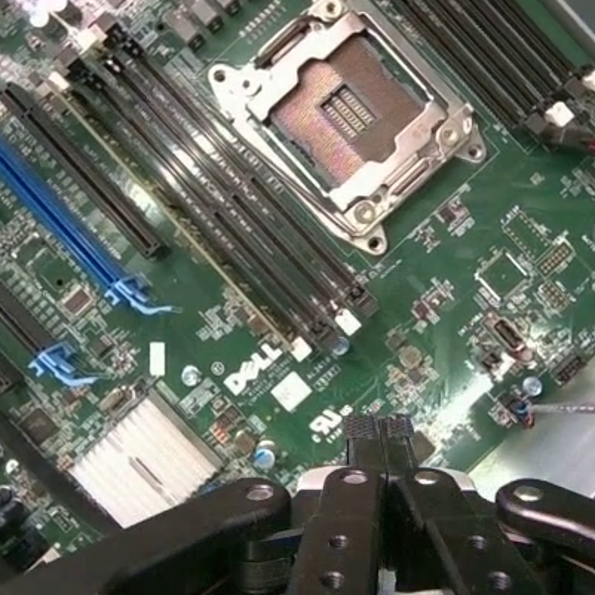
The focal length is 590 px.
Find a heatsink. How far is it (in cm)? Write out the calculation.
Pixel: (144, 456)
Edge pixels: (103, 507), (183, 432)
Size in the image = sqrt((183 - 103)**2 + (507 - 432)**2) = 110 px
Real size ~ 4.5 cm
Depth = focal length * real size / size in the image = 590 * 4.5 / 110 = 24.1 cm
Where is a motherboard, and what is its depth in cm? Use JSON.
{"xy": [463, 242], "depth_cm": 24.3}
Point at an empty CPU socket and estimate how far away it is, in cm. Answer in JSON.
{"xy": [344, 117], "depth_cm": 24.0}
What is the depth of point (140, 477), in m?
0.232
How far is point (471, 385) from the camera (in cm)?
24.3
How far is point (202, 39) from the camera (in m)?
0.240
